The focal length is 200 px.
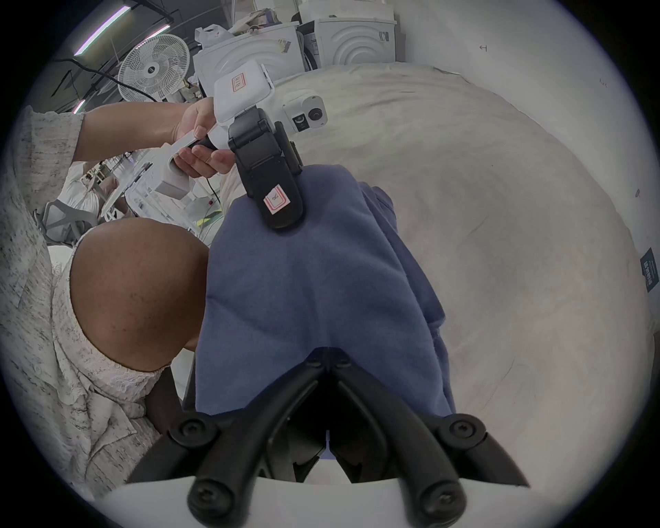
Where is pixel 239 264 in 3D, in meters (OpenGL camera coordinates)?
(-0.070, -0.001, -0.141)

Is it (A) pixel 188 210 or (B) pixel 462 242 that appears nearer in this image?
(B) pixel 462 242

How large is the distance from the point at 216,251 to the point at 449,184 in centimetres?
25.4

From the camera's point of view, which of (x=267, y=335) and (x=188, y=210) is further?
(x=188, y=210)

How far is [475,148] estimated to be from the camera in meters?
0.216

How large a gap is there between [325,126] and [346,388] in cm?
36.0

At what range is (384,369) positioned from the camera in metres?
0.088

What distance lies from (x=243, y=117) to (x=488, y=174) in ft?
0.981

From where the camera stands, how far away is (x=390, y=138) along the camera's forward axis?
9.53 inches

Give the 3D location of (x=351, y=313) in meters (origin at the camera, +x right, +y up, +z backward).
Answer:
(0.012, -0.028, -0.107)

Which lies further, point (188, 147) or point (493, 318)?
point (188, 147)

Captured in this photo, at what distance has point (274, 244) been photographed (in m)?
0.145

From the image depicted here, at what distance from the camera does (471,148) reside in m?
0.216

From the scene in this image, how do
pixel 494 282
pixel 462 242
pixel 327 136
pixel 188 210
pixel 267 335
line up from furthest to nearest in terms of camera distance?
pixel 188 210 > pixel 327 136 > pixel 462 242 > pixel 494 282 > pixel 267 335

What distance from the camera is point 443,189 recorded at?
186 mm

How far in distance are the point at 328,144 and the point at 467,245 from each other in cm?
22.8

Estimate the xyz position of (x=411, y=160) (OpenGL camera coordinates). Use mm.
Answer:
(105, 132, -213)

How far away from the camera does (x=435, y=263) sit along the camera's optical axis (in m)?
0.152

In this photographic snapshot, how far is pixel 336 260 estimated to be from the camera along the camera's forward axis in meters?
0.120

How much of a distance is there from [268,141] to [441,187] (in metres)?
0.185

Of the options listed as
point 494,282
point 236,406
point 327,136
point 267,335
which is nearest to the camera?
point 236,406

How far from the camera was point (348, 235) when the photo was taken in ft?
0.413

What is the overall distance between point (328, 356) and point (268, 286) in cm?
6.3
